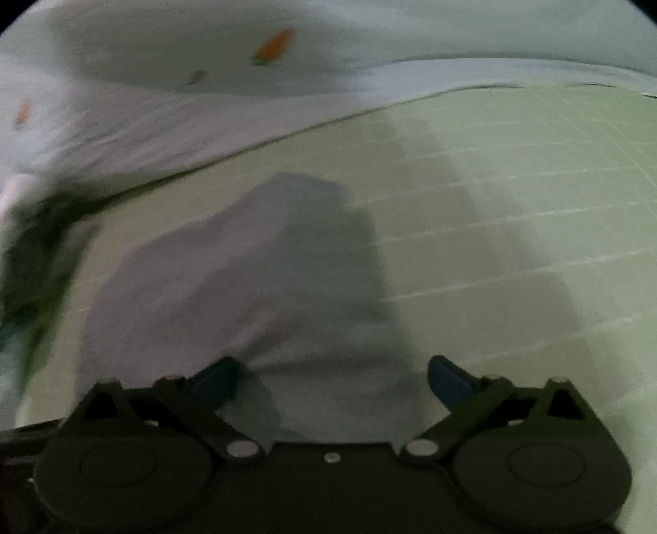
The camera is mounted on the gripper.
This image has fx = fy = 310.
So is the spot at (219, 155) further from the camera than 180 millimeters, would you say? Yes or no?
yes

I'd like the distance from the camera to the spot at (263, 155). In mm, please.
From where the picture was taken, the spot at (263, 155) is about 330 millimeters away.

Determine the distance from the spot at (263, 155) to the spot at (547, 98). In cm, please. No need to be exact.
The actual distance between the spot at (263, 155) and the spot at (547, 98) is close to 35 centimeters.

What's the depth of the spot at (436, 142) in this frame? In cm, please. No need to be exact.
Along the camera's viewing axis, the spot at (436, 142) is 24 centimeters out.

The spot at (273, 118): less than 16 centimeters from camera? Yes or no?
no

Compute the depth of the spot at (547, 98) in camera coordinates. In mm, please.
The spot at (547, 98) appears at a camera distance of 243 millimeters.

